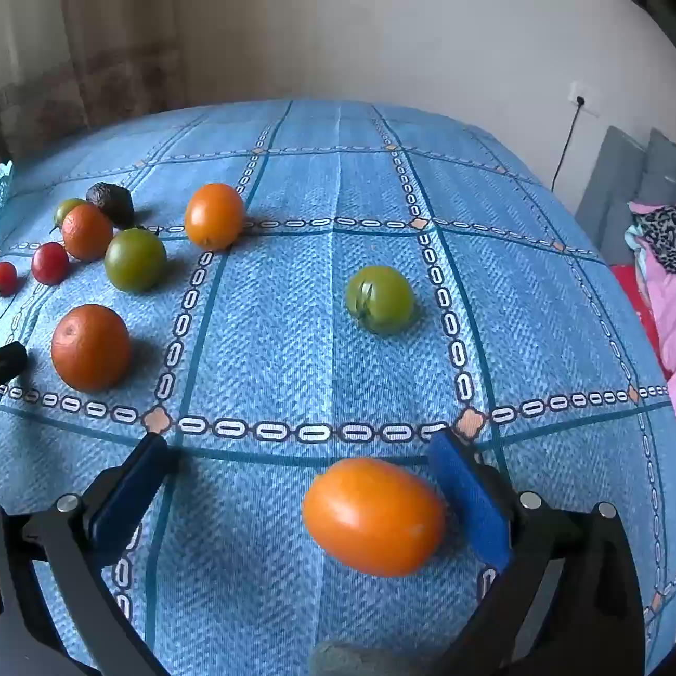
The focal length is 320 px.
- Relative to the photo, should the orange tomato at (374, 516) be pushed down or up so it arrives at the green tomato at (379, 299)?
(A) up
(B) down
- A
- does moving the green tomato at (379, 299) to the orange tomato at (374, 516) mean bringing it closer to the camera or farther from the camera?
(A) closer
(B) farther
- A
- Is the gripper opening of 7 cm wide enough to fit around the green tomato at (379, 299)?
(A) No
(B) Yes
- B
